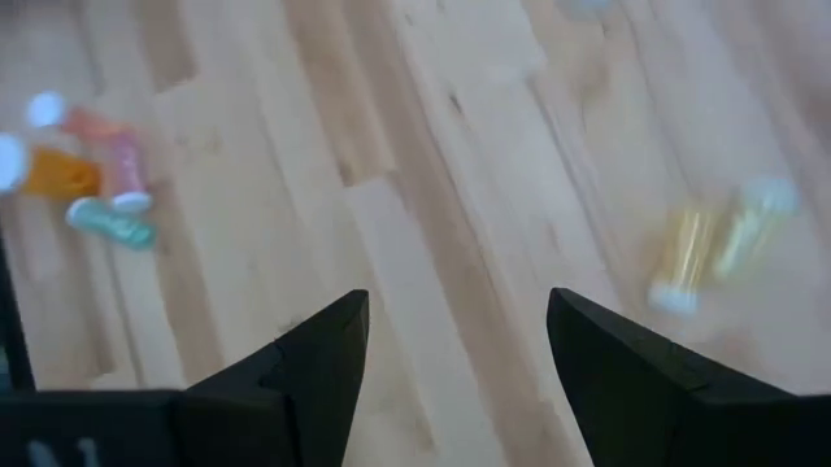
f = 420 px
In image coordinates, the cap seen at (16,161) lies on the following side of the gripper: left.
For the bottle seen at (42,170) to be centred across the width of the image, it must move to the right.
